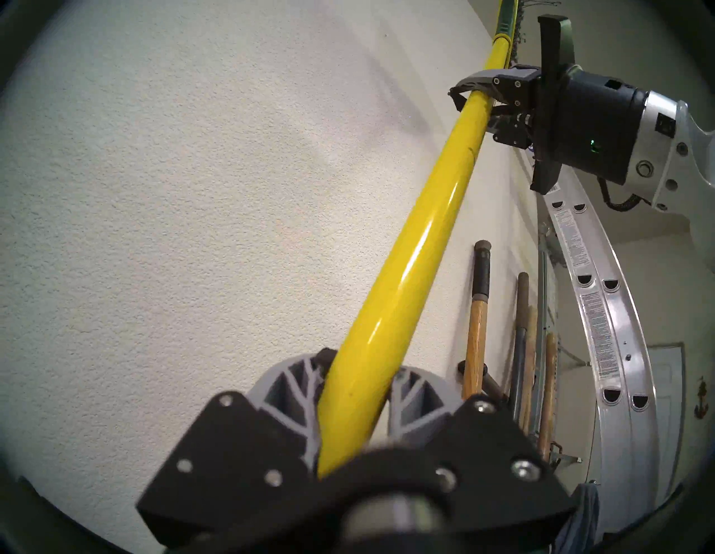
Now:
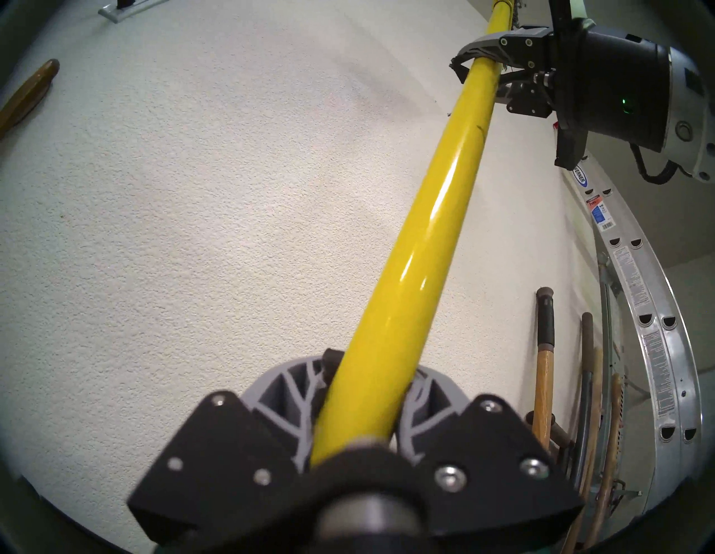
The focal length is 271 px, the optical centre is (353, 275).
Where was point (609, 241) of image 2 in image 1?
[552, 205]
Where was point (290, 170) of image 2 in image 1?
[203, 69]
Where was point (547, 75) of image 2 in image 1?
moved
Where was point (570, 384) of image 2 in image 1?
[503, 339]
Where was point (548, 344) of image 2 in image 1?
[482, 295]
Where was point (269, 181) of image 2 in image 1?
[175, 78]
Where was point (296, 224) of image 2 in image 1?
[202, 126]
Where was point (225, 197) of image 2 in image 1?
[121, 92]
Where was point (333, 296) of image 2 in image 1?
[242, 214]
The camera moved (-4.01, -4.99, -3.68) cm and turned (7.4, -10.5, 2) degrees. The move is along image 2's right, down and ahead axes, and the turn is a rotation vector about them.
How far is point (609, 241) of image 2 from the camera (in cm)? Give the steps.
Same point in image 1: (552, 205)
Lens distortion: too large to triangulate
Depth by eye ≈ 74.2 cm
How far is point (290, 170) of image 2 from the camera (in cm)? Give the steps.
Same point in image 1: (203, 69)
Lens distortion: too large to triangulate
Depth by eye ≈ 35.2 cm
